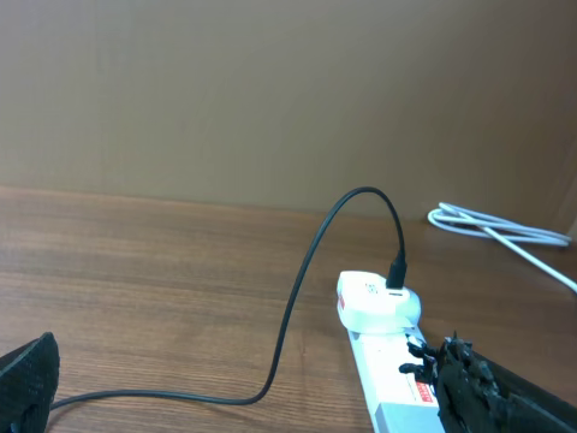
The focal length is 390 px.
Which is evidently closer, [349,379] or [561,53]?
[349,379]

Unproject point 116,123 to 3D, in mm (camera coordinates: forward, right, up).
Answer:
(561, -259, 140)

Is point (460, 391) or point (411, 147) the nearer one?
point (460, 391)

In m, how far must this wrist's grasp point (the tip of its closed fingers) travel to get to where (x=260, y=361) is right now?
0.26

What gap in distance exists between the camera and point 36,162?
57.4cm

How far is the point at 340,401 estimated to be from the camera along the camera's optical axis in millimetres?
316

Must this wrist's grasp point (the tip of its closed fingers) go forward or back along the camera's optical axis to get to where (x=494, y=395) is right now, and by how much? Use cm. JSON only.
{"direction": "back", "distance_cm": 1.8}

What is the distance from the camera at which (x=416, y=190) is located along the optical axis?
65.6 cm

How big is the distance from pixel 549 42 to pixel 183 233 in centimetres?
57.0

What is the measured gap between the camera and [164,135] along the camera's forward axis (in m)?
0.58

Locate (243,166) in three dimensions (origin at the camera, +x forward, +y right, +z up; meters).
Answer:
(0.610, -0.072, 0.079)

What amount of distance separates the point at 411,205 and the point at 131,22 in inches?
19.95

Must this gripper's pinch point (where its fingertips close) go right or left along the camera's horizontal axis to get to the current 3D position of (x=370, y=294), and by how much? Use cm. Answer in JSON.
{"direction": "right", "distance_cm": 8.2}

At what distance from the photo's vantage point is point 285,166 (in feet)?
2.02

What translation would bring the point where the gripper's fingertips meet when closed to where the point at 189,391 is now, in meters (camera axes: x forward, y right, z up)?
(0.203, -0.067, -0.102)

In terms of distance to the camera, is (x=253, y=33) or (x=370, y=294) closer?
(x=370, y=294)

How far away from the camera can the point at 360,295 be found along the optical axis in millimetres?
356

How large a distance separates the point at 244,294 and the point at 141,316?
0.11 m

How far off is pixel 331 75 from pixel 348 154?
0.403 feet

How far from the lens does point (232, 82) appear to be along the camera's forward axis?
0.55m

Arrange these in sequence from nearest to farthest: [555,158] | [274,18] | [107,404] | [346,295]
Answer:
[107,404]
[346,295]
[274,18]
[555,158]

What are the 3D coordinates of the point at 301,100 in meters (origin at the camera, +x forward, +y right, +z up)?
(0.575, 0.017, 0.170)

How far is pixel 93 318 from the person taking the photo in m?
0.35

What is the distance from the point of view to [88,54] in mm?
517

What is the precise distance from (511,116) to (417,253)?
25.4 centimetres

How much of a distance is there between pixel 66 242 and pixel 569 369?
1.828 feet

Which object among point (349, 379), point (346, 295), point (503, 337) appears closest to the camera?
point (349, 379)
